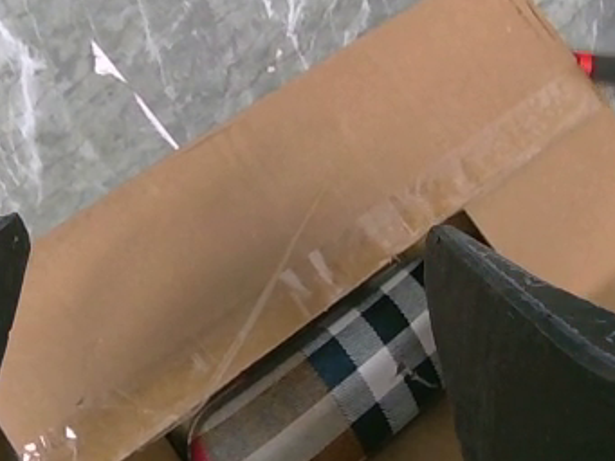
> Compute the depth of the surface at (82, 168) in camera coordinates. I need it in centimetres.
Approximately 35.4 cm.
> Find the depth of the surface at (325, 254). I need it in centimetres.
Approximately 26.7 cm.
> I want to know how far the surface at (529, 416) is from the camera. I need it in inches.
Approximately 3.9 in.
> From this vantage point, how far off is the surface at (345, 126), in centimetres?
Approximately 27.6 cm.
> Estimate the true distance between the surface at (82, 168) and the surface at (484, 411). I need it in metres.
Approximately 0.284 m.
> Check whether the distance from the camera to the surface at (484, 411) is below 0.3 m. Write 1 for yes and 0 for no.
1
